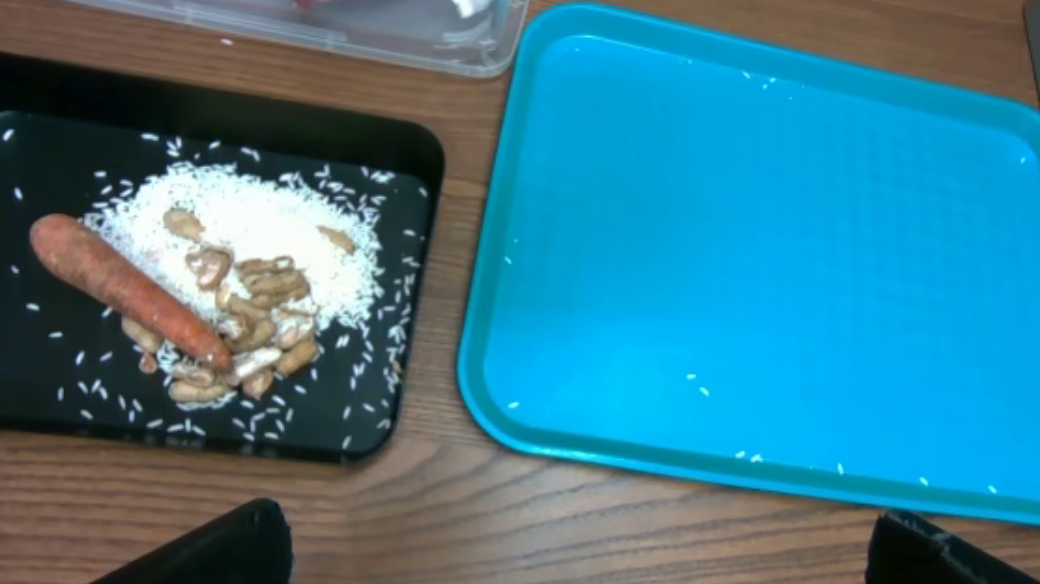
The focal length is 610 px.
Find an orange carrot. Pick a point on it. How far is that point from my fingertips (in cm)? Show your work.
Where the fingertips would meet: at (575, 533), depth ≈ 9.5 cm
Orange carrot: at (133, 302), depth ≈ 29.4 cm
Ahead = object depth − fingertip depth = 29.4 − 9.5 = 19.9 cm
Right of the fingertips ≈ -21.8 cm
Down from the fingertips ≈ -4.2 cm
Straight-line distance = √(ahead² + right² + down²) = √(19.9² + (-21.8)² + (-4.2)²) = 29.8 cm
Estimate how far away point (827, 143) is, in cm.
42.6
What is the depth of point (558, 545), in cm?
32.0
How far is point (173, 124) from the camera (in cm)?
34.0
